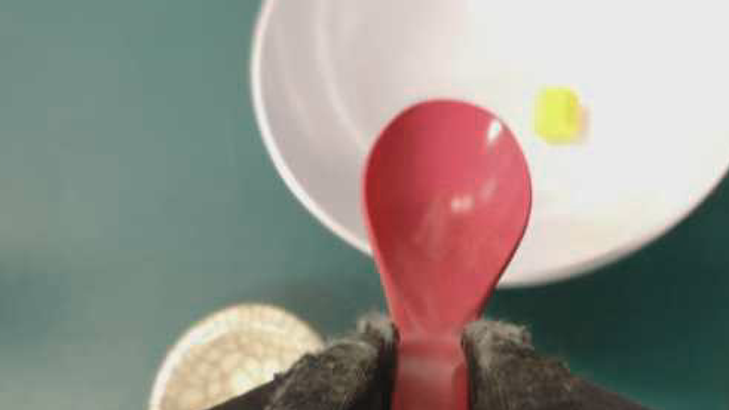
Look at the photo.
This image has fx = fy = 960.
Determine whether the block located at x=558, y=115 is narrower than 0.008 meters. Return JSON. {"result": false}
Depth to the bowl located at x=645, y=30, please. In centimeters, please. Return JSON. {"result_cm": 33.7}
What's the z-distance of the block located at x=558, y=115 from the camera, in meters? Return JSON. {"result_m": 0.340}
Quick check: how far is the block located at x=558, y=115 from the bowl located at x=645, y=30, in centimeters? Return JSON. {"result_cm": 4.2}
